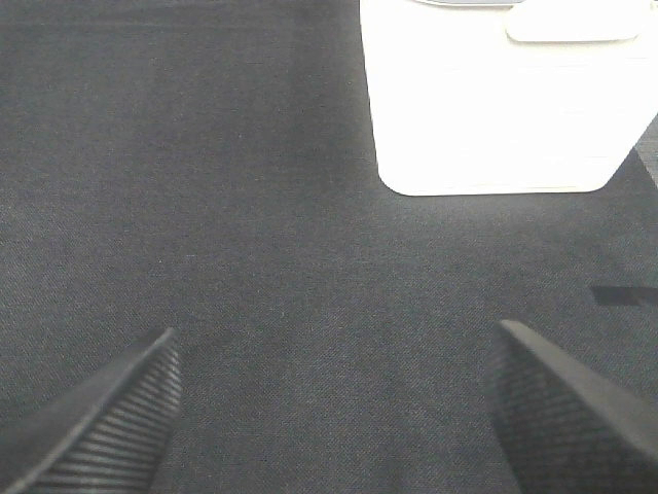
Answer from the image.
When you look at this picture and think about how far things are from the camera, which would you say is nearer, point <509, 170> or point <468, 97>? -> Point <468, 97> is nearer the lens.
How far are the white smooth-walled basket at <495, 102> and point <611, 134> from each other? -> About 10.6 cm.
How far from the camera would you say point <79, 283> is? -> Somewhere near 41.9 cm.
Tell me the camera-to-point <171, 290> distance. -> Maybe 41.5 cm.
